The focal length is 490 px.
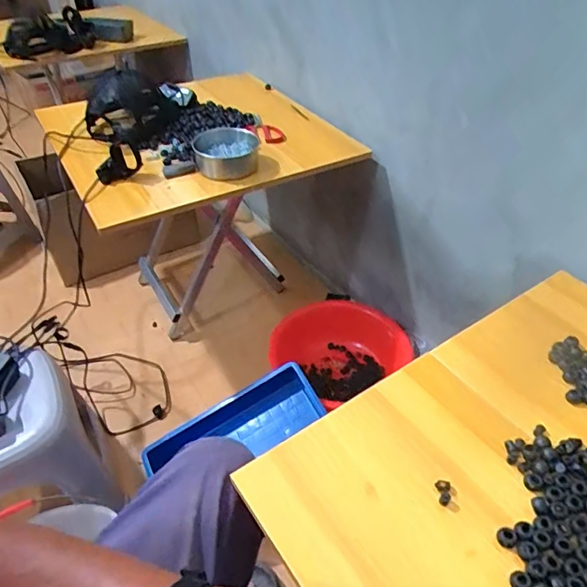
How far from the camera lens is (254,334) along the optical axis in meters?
1.28

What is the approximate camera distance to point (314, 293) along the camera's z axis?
4.571ft

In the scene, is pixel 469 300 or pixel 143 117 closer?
pixel 469 300

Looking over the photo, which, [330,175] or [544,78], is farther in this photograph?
[330,175]

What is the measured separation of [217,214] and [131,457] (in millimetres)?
583

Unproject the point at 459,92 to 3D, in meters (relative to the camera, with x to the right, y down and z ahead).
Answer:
(0.288, -0.349, 0.840)

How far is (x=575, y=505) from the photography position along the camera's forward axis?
46.1cm

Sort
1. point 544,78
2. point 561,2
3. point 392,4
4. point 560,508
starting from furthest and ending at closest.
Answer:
point 392,4, point 544,78, point 561,2, point 560,508

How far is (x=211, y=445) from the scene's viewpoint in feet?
1.75

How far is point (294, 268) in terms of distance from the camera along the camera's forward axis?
169.0 centimetres

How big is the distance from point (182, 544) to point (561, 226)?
0.71 metres

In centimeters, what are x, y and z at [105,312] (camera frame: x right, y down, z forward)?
(-52.6, 5.3, 135.9)

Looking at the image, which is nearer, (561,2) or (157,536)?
(157,536)

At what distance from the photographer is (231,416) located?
3.291ft

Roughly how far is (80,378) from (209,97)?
80.5 cm

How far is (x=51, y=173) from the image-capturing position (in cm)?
117.7

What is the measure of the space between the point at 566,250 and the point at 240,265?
3.511 ft

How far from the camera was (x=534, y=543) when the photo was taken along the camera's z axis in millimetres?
435

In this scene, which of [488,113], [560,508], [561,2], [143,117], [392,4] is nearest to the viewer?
[560,508]

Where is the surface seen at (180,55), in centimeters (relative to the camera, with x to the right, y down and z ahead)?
(-44.9, -94.7, 193.2)

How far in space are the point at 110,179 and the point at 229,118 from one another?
15.49 inches

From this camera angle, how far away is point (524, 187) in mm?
809

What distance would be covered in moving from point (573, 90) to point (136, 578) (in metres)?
0.78
